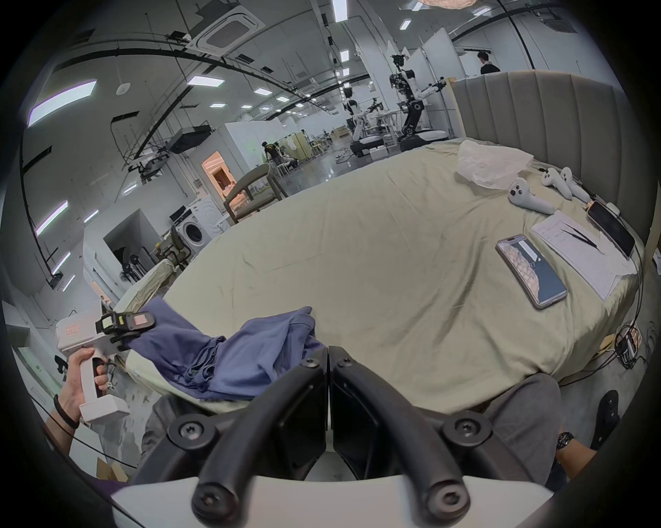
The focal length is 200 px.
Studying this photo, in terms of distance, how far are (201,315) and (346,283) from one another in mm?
479

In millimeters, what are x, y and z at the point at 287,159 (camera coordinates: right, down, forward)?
(-1627, -3995, 6625)

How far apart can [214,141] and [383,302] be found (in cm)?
855.7

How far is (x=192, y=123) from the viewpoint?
15.860 ft

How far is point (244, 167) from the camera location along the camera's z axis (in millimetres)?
6380

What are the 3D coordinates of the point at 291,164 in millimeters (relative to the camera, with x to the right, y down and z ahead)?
(-1492, -3775, 6692)

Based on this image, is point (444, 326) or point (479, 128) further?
point (479, 128)

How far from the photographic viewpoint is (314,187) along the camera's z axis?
1.073 metres

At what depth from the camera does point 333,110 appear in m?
5.911

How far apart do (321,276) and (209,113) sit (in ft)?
29.926

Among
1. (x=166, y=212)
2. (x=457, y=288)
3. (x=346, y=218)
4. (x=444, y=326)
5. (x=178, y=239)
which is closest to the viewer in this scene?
(x=444, y=326)

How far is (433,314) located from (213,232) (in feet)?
10.935

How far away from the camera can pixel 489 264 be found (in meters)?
0.256

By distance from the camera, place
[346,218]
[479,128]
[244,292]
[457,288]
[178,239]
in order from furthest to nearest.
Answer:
[178,239]
[479,128]
[346,218]
[244,292]
[457,288]

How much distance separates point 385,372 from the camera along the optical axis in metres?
0.217

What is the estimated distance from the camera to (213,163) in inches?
248.73

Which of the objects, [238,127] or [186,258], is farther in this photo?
[238,127]

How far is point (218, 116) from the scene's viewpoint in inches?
219.27

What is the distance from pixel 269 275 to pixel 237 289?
12.3cm

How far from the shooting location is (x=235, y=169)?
6461 millimetres

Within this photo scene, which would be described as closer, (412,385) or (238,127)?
(412,385)

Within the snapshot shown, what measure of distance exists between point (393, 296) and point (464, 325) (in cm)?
12.3

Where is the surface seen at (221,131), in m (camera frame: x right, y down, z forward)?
(-4.101, -4.971, 5.456)
